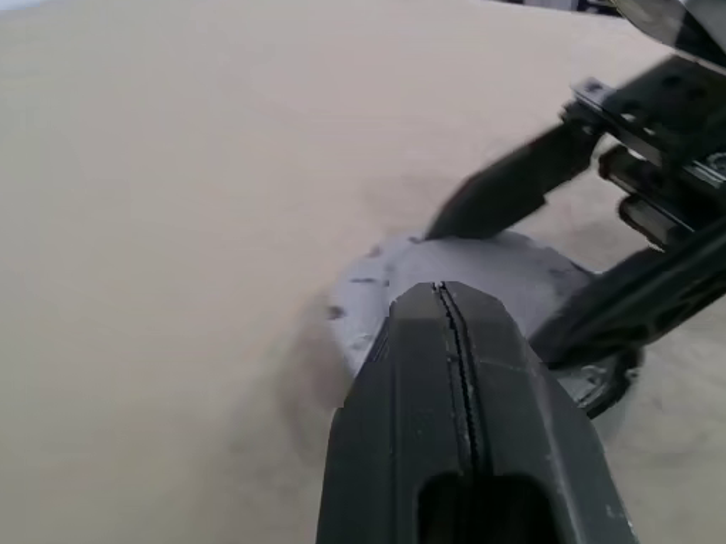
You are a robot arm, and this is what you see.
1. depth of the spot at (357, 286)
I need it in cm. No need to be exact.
about 20 centimetres
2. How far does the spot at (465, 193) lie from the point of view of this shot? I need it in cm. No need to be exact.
about 21 centimetres
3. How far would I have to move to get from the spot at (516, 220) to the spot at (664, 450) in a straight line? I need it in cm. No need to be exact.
about 9 centimetres
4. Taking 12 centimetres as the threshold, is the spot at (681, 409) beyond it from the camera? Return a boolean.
true
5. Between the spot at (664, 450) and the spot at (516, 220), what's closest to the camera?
the spot at (664, 450)
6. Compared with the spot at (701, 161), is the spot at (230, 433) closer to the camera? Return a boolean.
false
